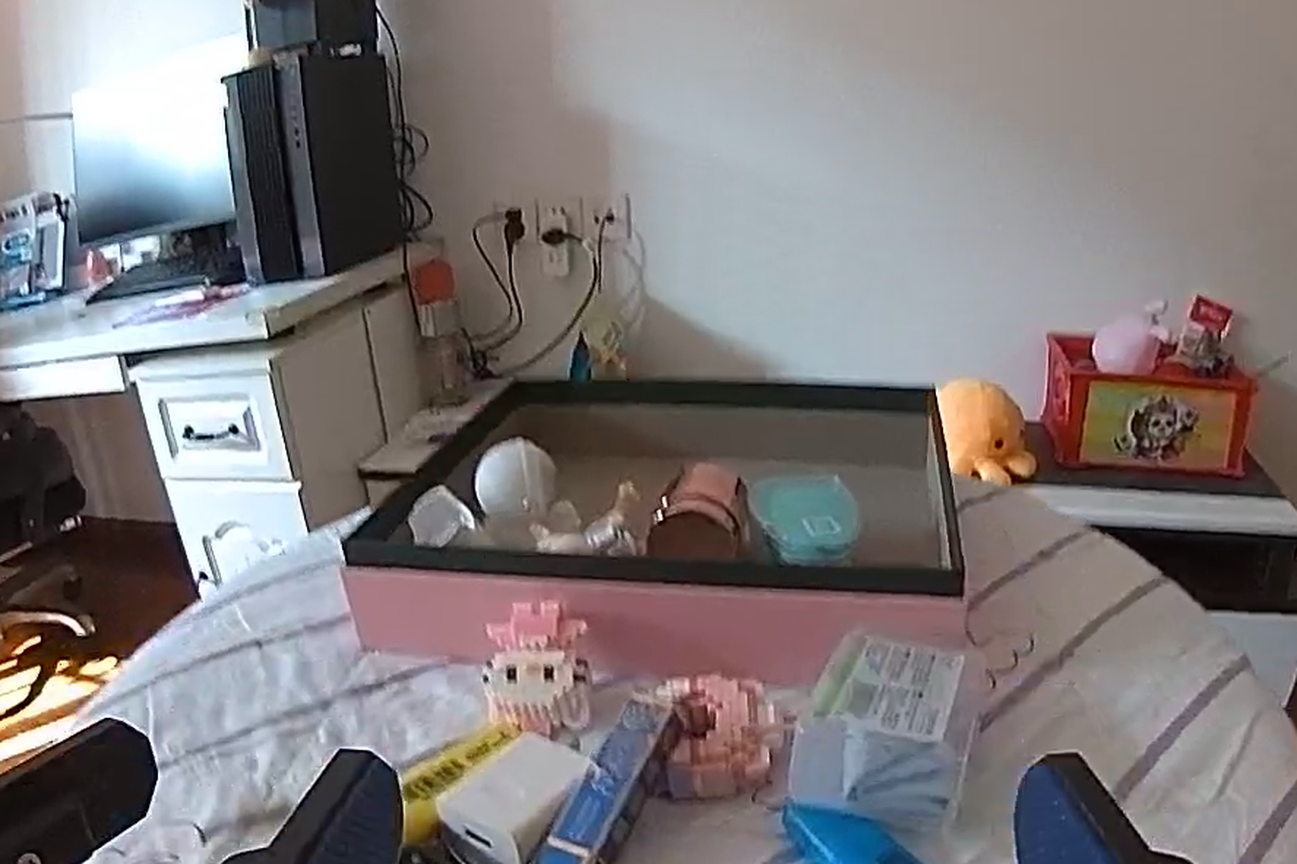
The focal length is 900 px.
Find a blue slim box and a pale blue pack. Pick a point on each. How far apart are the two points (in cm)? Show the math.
Blue slim box: at (607, 810), depth ≈ 29.0 cm
Pale blue pack: at (889, 734), depth ≈ 28.5 cm
Difference in the image plane ≈ 9.7 cm
Depth difference = 29.0 - 28.5 = 0.5 cm
Straight-line distance = √(difference in the image plane² + depth difference²) = √(9.7² + 0.5²) = 9.7 cm
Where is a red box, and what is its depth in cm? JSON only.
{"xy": [1152, 420], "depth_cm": 127.8}
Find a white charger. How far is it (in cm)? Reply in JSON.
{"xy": [509, 803], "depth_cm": 29.5}
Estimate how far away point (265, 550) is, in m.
1.302
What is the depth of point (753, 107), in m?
1.395
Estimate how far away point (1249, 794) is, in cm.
28.9
